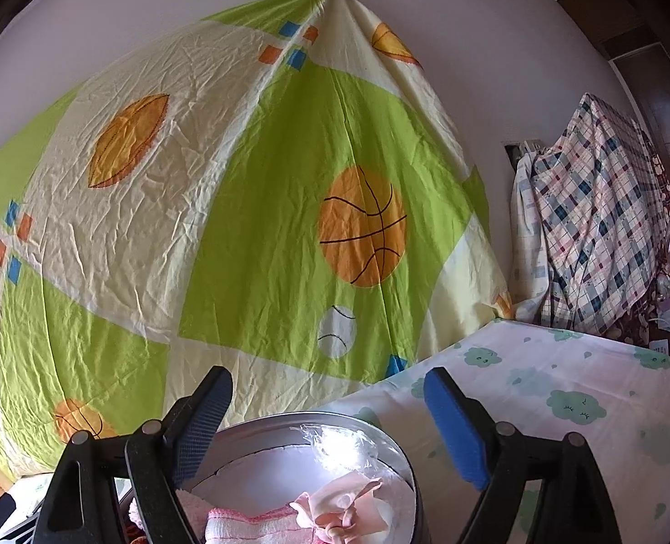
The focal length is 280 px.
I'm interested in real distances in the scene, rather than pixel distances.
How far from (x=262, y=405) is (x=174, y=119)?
1.396 feet

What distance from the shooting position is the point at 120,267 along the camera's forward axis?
28.1 centimetres

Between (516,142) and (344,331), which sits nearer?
(344,331)

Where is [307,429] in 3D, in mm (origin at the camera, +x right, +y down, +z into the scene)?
(-26, 153, 239)

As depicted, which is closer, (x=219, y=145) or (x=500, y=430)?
(x=500, y=430)

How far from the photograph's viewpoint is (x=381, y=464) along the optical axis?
0.633 ft

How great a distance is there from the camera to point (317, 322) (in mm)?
369

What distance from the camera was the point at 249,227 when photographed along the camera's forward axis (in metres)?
0.344

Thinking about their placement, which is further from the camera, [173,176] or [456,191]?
[456,191]

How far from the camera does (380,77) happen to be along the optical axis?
0.373 m

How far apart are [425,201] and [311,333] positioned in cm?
25.2

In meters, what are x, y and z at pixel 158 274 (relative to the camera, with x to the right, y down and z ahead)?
(-0.220, 0.000, 0.298)

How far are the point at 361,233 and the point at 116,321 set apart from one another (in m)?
0.353

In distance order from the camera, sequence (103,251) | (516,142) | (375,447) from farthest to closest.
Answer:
1. (516,142)
2. (103,251)
3. (375,447)

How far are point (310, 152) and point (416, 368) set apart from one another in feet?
1.127

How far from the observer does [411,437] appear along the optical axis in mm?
244

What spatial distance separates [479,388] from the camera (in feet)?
0.903

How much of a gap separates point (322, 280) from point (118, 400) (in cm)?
35.2

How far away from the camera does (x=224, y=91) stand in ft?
1.043

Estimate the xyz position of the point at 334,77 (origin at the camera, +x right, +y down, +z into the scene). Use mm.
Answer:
(2, -312, 367)

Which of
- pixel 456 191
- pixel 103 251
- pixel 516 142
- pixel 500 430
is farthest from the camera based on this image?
pixel 516 142

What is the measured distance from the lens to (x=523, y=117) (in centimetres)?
50.0

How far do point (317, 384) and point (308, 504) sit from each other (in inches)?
9.27
